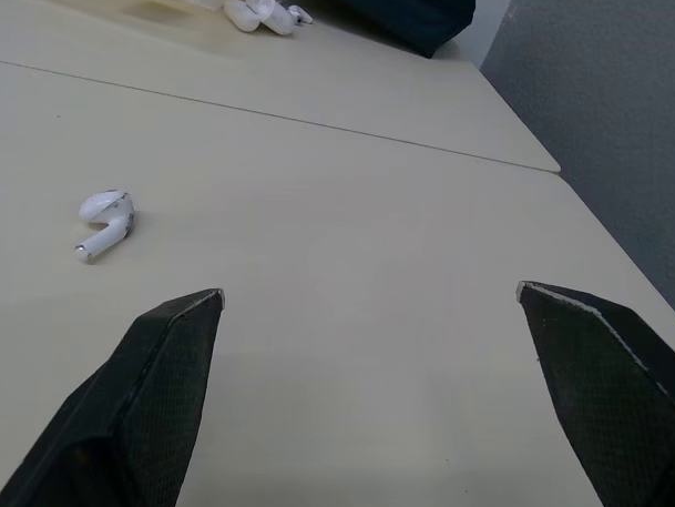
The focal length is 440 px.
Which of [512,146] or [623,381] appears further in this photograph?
[512,146]

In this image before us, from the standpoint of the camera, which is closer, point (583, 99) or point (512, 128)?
point (512, 128)

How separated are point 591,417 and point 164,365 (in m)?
0.07

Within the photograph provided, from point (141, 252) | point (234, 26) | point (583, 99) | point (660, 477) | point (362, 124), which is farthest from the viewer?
point (583, 99)

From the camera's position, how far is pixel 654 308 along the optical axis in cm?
23.9

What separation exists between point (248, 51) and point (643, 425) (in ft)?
1.23

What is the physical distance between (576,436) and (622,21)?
55.0cm

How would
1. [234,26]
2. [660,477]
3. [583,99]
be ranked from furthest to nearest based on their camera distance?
[583,99] > [234,26] > [660,477]

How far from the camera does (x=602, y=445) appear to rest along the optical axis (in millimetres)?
72

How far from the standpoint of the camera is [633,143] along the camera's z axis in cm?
44.4

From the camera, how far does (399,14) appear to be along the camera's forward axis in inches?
17.66

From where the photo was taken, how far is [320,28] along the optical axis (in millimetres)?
464

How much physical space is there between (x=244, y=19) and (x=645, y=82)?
403 mm

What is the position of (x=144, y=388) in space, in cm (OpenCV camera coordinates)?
(-2.9, 2.0, 6.3)

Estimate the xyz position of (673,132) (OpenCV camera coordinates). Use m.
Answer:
(0.319, -0.115, 0.401)

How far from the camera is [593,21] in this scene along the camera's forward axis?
19.56 inches

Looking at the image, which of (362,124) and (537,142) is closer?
(362,124)

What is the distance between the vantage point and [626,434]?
0.07 meters

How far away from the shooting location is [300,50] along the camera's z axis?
39.6 cm

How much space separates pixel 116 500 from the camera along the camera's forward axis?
60mm

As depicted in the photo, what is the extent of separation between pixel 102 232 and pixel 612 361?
161 millimetres

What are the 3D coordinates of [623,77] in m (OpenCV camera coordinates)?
(0.311, -0.191, 0.460)

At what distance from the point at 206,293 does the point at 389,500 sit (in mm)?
79
